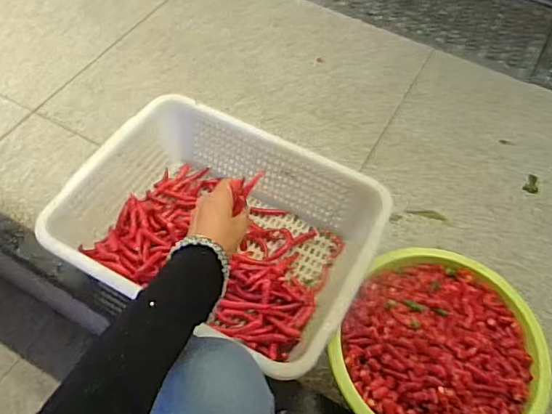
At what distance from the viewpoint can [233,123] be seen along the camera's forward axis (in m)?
0.81

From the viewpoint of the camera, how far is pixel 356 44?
108.2 centimetres

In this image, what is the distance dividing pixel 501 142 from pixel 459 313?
0.42 metres

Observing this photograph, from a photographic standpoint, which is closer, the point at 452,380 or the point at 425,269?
the point at 452,380

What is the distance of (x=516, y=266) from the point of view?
816 mm

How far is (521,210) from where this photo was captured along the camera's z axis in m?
0.87

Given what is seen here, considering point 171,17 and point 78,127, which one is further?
point 171,17

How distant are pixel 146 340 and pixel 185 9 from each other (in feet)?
2.92

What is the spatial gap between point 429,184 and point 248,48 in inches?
18.56

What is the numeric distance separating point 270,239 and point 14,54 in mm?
666

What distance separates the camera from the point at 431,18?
115.2 cm

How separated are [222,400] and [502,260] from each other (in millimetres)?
547

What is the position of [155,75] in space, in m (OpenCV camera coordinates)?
(-0.239, -0.259, 1.004)

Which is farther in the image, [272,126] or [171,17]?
[171,17]

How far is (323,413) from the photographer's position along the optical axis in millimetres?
752

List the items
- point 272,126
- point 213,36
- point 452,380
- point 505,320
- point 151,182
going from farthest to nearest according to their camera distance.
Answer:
point 213,36 → point 272,126 → point 151,182 → point 505,320 → point 452,380

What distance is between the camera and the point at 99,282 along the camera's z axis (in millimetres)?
667

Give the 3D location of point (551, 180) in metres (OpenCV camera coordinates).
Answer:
(0.486, -0.047, 0.896)

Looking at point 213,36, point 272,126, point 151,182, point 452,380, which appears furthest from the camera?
point 213,36

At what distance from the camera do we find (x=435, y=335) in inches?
24.78

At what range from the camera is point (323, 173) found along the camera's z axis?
78.8 cm

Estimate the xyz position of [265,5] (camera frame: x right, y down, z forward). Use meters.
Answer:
(-0.024, -0.450, 1.136)

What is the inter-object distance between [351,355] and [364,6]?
837 millimetres
